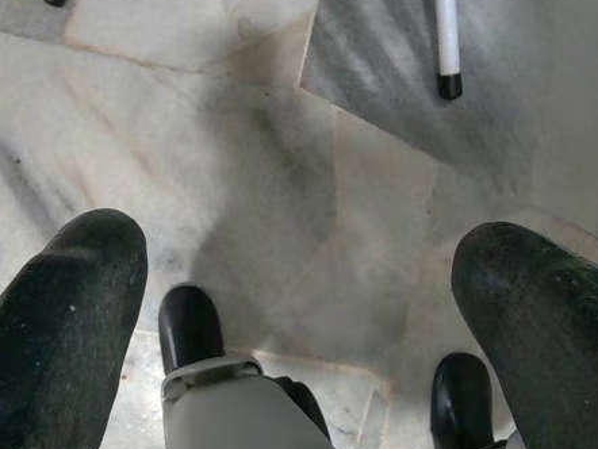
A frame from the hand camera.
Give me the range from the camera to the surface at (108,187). ~0.623 m
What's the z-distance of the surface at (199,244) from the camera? ~0.639 m
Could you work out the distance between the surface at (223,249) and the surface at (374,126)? ~0.238 m
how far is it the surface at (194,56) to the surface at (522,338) ~0.623 m
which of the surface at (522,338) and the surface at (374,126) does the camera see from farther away The surface at (374,126)
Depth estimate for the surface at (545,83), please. ~0.719 m
